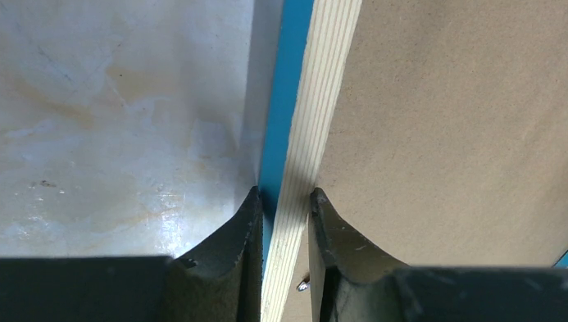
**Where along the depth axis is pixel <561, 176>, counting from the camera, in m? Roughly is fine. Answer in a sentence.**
The distance from the camera to pixel <561, 176> is 0.24 m.

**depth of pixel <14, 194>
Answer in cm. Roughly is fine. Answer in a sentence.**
The distance from the camera to pixel <14, 194> is 12 cm.

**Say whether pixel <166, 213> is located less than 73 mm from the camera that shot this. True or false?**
false

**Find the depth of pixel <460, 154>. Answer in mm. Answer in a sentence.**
In this image, the depth of pixel <460, 154> is roughly 182 mm.

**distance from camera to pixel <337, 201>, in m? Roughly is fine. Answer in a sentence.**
From where the picture was taken, pixel <337, 201> is about 0.17 m away.

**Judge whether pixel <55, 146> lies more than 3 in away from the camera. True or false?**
true

